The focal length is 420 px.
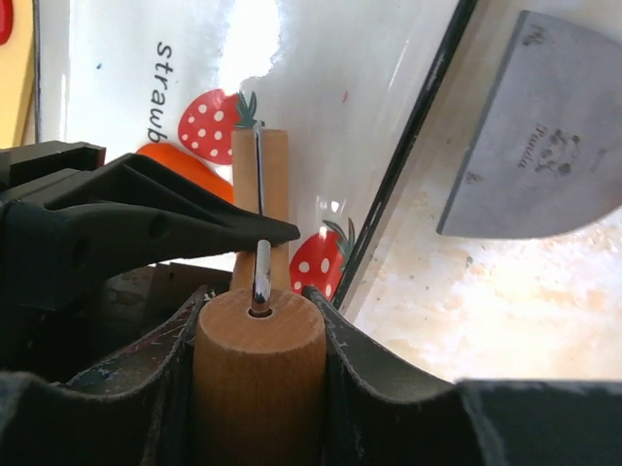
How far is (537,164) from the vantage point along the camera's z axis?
182mm

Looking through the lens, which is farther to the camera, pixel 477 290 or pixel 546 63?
pixel 477 290

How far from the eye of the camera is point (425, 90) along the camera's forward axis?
7.92 inches

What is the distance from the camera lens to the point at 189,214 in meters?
0.157

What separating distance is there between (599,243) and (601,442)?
202mm

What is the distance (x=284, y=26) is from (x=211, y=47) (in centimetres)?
4.9

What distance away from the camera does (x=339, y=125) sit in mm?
229

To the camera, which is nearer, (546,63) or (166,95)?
(546,63)

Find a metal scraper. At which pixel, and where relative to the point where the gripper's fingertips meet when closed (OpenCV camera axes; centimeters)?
[560,136], offset (11.7, -6.0, 2.9)

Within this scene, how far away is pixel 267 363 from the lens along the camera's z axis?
8.2 centimetres

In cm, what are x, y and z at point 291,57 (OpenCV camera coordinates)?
(-1.1, -9.5, 22.7)

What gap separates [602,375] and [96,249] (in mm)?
243

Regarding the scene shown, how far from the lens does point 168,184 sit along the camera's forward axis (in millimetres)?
170

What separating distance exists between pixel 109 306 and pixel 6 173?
0.069 meters

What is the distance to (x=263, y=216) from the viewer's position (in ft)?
0.616

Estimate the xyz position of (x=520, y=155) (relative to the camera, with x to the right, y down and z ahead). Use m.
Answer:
(0.085, -0.032, 0.179)

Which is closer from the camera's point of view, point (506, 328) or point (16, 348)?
point (16, 348)

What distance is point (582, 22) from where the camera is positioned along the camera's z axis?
0.178 meters
